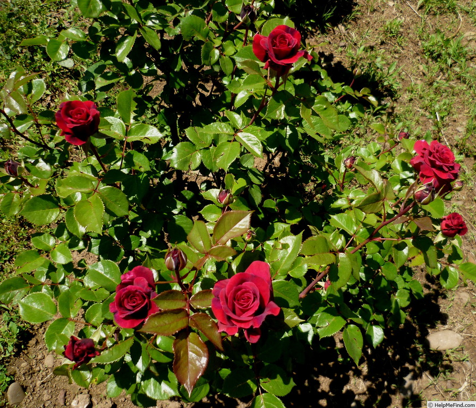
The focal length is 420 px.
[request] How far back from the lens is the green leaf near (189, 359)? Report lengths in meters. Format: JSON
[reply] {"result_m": 0.476}
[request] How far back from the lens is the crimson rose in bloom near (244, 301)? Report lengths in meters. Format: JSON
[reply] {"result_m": 0.446}
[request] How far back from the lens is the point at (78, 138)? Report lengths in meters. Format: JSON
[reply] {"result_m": 0.527}
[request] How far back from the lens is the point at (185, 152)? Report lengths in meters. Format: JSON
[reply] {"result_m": 0.674}
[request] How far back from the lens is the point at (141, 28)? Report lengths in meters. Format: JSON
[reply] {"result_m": 0.611}
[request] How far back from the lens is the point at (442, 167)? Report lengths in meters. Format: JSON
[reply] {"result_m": 0.544}
